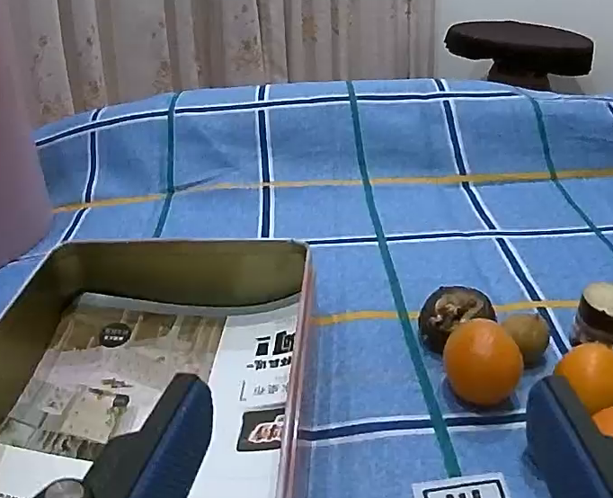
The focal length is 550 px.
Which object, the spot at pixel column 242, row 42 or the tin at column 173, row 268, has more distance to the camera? The spot at pixel column 242, row 42.
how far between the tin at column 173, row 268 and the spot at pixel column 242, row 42 48.8 inches.
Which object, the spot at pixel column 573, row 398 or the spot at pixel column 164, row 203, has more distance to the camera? The spot at pixel column 164, row 203.
